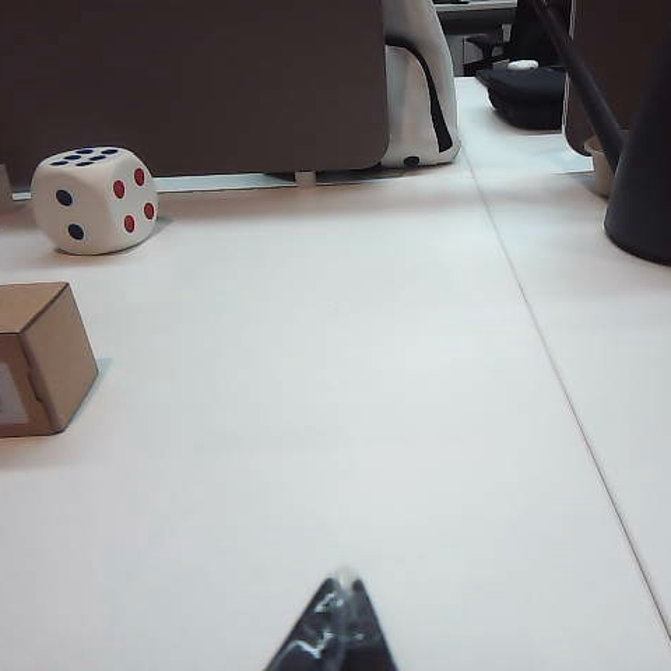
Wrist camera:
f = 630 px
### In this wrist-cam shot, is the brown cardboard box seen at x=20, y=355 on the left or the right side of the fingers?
left

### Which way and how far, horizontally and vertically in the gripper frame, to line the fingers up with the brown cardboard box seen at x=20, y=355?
19.8 cm to the left, then 10.5 cm down

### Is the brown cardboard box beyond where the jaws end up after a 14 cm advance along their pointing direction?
yes

